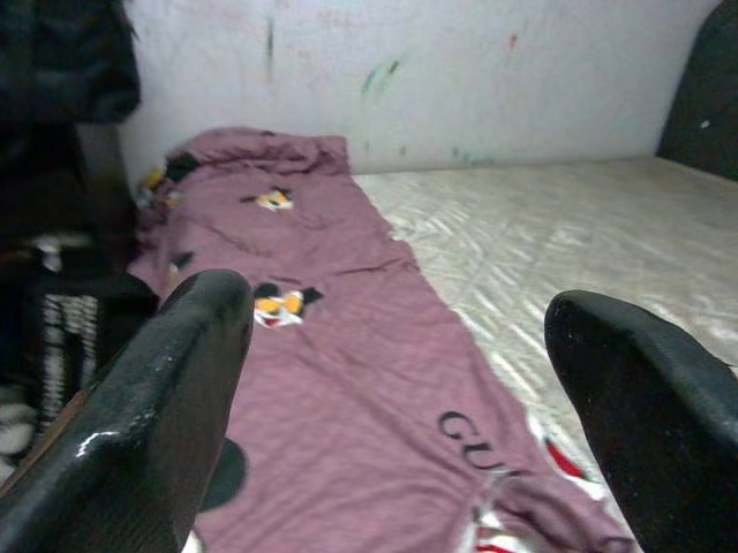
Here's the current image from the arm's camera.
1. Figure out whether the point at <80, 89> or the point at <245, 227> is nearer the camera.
the point at <80, 89>
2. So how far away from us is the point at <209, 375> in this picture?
7.5cm
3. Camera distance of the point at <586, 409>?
8.7cm
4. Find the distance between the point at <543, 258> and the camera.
101.6cm
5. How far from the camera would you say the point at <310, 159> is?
130.9cm
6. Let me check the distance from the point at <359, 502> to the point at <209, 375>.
44.7cm
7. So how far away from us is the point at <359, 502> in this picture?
46.7cm
